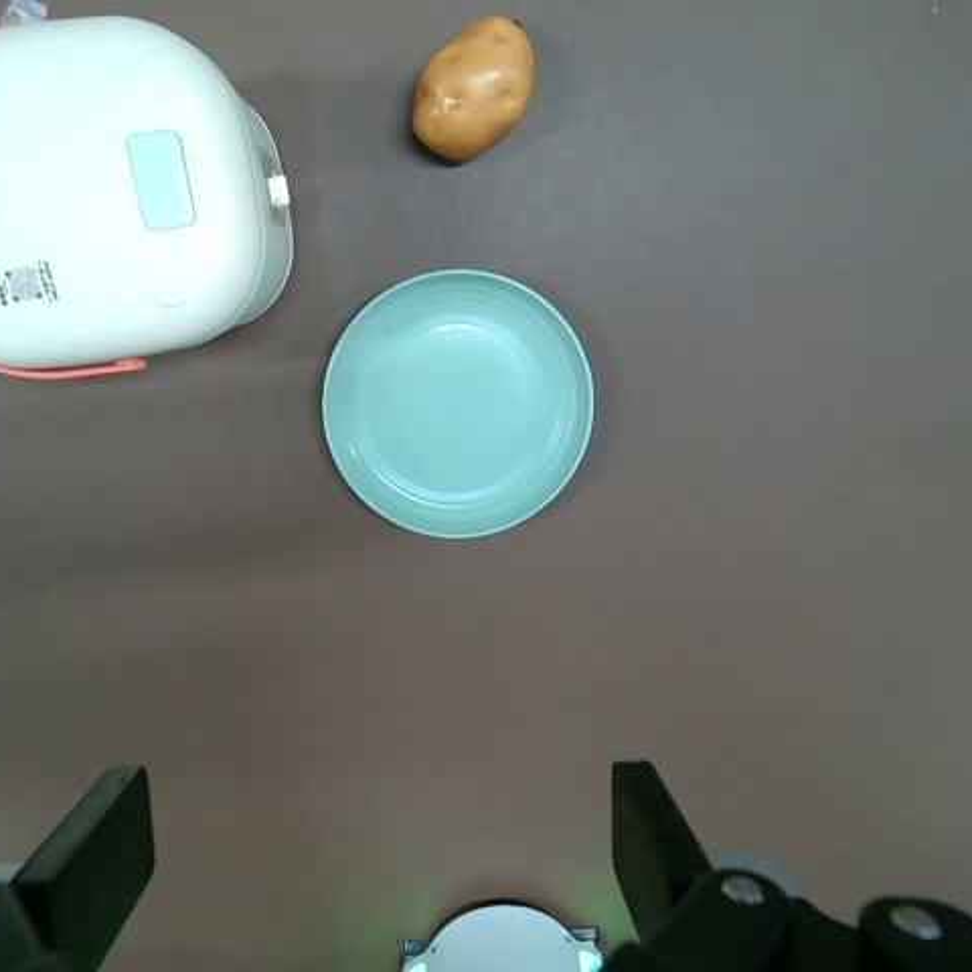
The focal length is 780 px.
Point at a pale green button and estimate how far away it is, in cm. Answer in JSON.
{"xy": [156, 156], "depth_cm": 37.3}
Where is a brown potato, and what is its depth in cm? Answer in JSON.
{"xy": [476, 86], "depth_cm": 48.6}
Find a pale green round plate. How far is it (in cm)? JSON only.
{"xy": [458, 403], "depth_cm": 58.7}
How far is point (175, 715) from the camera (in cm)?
65.4
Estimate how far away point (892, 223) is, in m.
0.560
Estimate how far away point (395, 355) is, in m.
0.576
